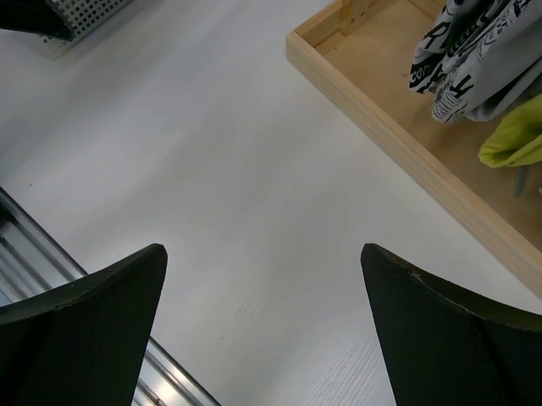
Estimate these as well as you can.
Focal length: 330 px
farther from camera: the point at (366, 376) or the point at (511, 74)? point at (366, 376)
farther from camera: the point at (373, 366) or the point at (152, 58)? point at (152, 58)
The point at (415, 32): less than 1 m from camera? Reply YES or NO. YES
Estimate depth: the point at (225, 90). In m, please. 0.527
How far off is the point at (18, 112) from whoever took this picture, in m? 0.552
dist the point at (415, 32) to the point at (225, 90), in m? 0.315
